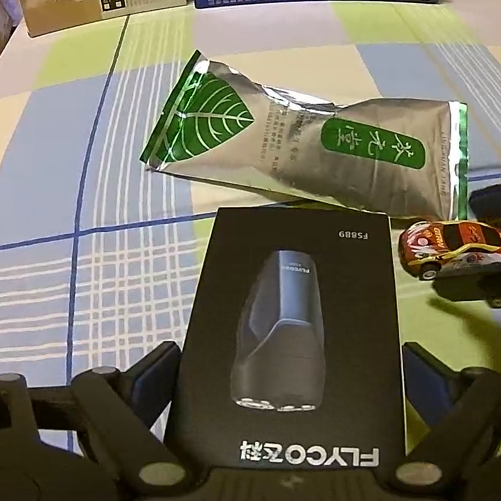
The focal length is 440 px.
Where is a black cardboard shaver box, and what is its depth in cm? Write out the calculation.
Position in the image: (291, 351)
Opposite edges: (187, 333), (399, 342)
Apparent size = √((399 − 187)² + (342 − 333)²) = 212 px
Physical size ≈ 7.1 cm
Distance from the camera = focal length × physical size ÷ apparent size = 440 × 7.1 ÷ 212 = 14.7 cm
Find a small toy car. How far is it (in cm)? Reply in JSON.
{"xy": [428, 245], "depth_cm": 22.2}
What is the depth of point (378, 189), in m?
0.236
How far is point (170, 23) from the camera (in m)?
0.383
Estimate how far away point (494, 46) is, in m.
0.386
